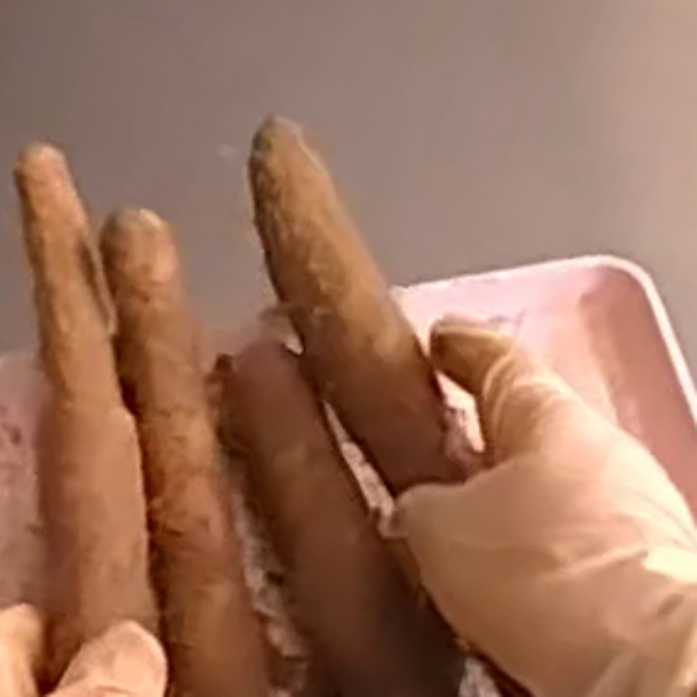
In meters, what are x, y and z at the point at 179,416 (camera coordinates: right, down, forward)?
(-0.053, 0.022, 0.539)

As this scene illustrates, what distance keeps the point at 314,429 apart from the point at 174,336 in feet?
0.222

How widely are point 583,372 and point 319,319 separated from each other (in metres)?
0.100

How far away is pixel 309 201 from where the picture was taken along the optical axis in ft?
1.909

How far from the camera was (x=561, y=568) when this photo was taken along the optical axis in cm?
39.2

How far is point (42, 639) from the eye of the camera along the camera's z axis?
0.459 metres

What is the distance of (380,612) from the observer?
0.488m

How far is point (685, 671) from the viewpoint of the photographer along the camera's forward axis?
358 mm

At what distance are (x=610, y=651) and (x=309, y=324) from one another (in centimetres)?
19.8

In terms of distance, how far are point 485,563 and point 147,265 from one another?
21.3cm

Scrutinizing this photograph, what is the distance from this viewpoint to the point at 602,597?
1.259 ft

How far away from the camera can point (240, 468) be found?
1.812 feet

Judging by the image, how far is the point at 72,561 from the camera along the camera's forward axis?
0.465m

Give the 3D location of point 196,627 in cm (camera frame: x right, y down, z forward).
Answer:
(-4.3, 7.9, 47.9)

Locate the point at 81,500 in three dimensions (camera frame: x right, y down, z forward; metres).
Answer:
(-0.074, 0.042, 0.476)

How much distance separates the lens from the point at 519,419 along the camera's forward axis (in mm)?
440
